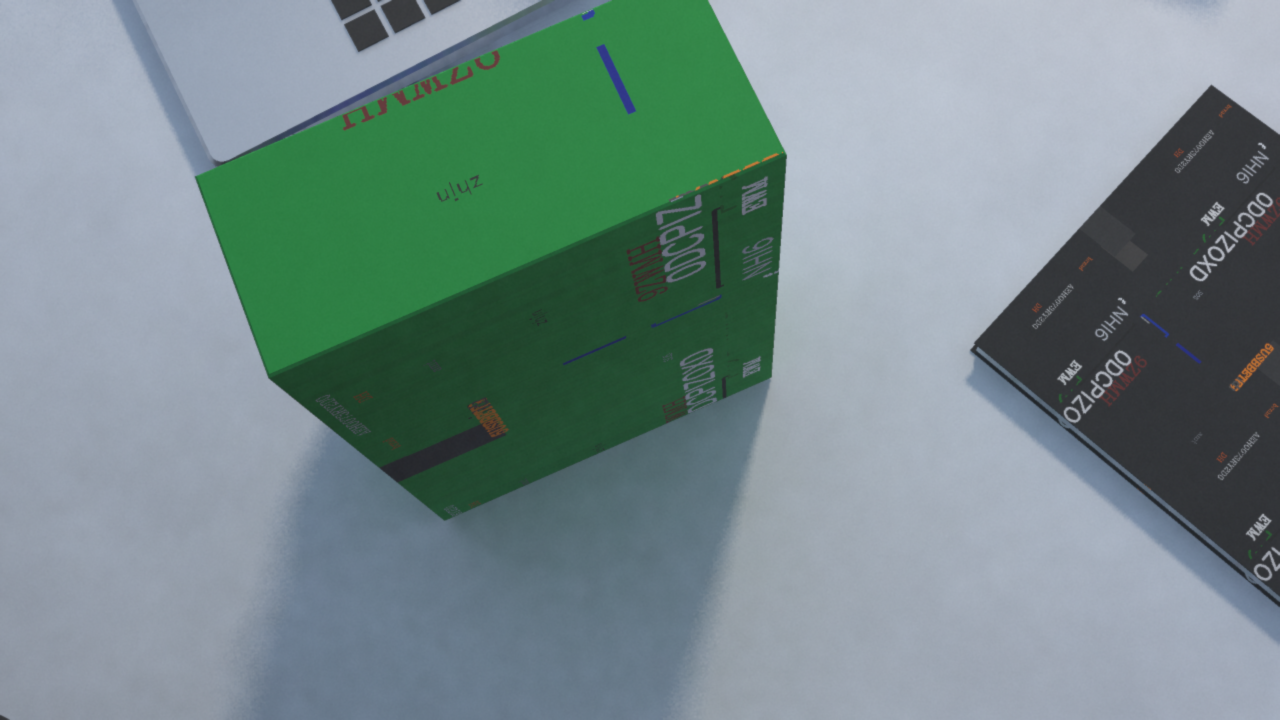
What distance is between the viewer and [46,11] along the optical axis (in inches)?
27.00

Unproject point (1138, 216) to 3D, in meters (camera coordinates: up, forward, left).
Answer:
(0.062, 0.605, -0.214)

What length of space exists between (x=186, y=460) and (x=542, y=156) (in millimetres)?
302

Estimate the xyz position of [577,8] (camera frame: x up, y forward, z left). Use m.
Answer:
(0.166, 0.665, 0.029)

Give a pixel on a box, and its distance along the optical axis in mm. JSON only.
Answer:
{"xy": [518, 251], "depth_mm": 383}

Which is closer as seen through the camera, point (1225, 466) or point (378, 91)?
point (1225, 466)

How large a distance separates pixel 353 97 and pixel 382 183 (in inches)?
10.74

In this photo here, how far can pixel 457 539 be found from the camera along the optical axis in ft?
1.968

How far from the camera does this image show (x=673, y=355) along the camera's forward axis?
517mm

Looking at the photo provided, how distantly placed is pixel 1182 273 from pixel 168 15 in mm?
474

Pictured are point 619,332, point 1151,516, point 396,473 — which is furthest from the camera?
point 1151,516

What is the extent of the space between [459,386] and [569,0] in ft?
0.912

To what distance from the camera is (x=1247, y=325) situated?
0.589m

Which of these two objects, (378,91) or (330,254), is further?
(378,91)

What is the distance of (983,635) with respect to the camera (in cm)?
57.3

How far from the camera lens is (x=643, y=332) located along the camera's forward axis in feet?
1.566

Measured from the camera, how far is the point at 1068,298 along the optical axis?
59.8 centimetres

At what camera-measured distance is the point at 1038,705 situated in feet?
1.852
